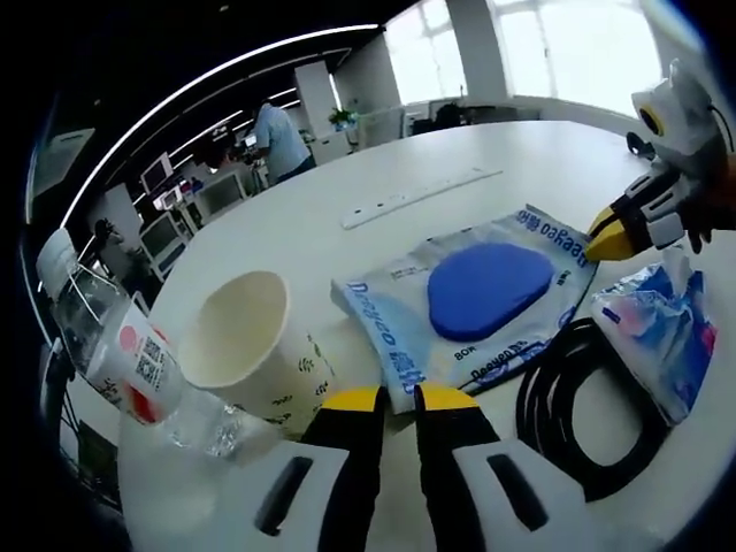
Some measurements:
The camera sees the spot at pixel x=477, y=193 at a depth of 31.1 cm.
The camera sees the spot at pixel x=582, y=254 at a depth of 15.8 cm.
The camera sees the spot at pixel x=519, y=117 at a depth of 160.3 cm.
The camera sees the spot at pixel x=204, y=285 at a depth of 30.9 cm.
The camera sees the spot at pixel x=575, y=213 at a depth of 23.1 cm.
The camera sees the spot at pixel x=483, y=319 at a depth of 14.5 cm.
